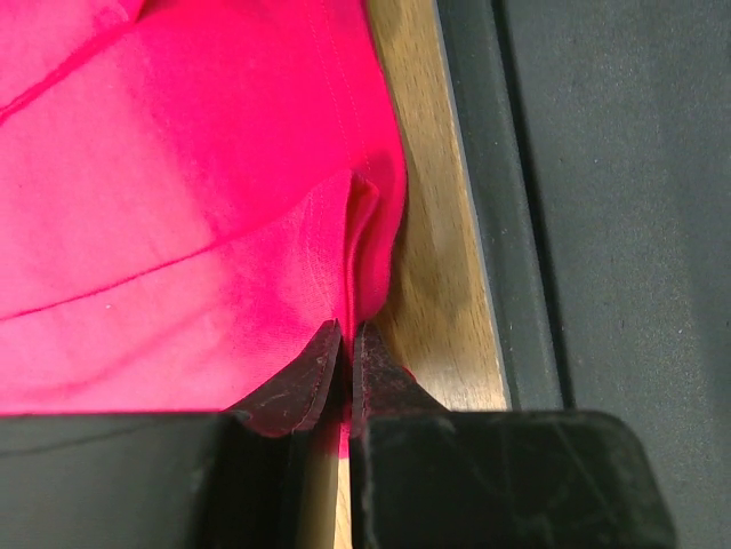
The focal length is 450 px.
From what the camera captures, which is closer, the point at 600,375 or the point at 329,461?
the point at 329,461

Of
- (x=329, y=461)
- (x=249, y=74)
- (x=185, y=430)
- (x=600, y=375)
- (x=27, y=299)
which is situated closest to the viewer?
(x=185, y=430)

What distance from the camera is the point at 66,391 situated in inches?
9.77

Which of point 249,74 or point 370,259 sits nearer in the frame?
point 370,259

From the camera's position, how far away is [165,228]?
211mm

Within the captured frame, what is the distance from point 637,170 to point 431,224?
70 millimetres

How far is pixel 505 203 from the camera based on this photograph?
0.522 feet

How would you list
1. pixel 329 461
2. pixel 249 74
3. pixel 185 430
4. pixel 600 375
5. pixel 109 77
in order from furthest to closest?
pixel 109 77 → pixel 249 74 → pixel 600 375 → pixel 329 461 → pixel 185 430

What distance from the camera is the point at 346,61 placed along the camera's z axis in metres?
0.168

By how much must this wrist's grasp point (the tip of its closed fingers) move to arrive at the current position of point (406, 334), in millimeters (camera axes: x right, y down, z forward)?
(21, 5, 30)

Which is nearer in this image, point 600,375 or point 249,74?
point 600,375

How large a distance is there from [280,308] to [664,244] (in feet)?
0.474

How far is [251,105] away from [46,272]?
157mm

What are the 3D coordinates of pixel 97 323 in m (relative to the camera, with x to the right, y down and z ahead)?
(-0.142, 0.022, 0.233)

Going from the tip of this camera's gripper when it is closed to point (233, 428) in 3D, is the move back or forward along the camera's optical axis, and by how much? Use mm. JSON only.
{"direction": "back", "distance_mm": 110}

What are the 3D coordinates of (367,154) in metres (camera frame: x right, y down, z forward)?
(-0.001, -0.048, 0.169)

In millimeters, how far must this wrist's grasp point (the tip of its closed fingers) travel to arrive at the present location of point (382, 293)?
24

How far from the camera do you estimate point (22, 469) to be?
31 mm

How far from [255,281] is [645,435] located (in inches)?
6.34

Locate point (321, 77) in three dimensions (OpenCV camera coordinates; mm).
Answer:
(-18, -79, 173)

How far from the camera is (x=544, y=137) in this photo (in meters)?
0.152

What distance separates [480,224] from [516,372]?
57mm

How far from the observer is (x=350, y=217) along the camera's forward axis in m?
0.154

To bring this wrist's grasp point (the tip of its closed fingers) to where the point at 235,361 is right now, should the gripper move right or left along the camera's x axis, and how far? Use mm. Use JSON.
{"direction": "left", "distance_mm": 55}

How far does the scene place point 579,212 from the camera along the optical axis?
151 millimetres

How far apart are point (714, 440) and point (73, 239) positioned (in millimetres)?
293

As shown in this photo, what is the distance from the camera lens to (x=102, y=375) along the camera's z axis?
0.239m
